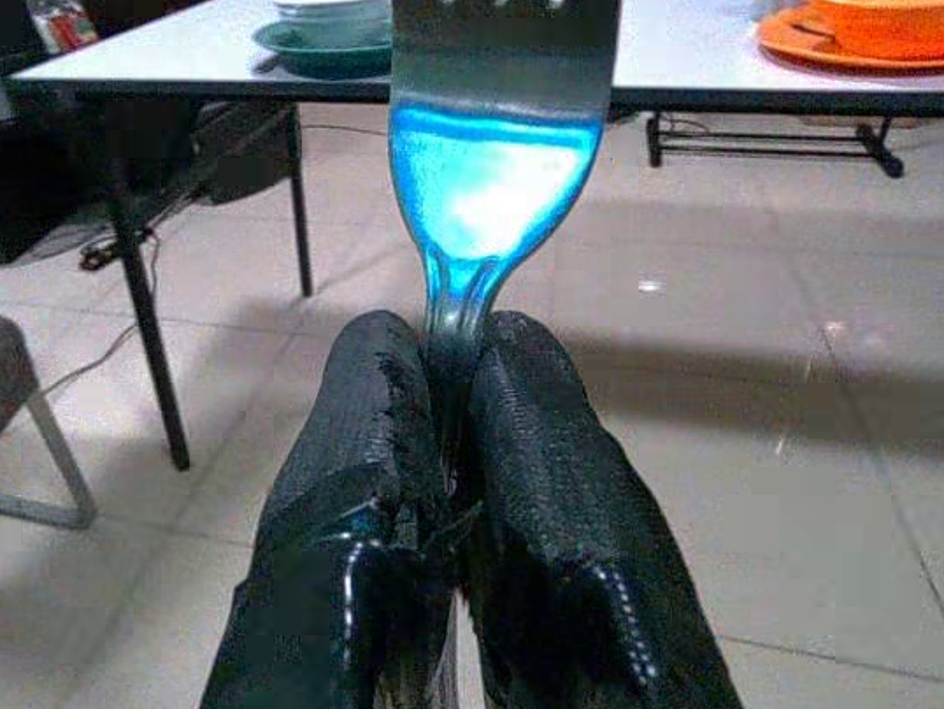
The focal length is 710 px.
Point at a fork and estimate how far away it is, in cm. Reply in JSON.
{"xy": [500, 79], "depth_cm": 10.9}
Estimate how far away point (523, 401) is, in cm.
7.4
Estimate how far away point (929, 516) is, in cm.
96.8
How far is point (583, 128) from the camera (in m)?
0.105
